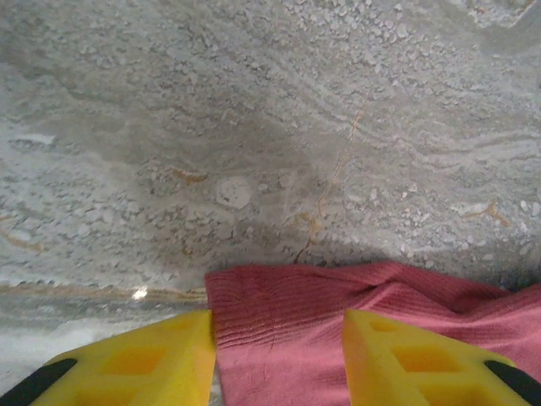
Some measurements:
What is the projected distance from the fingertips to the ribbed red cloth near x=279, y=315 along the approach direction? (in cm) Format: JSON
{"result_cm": 0.8}

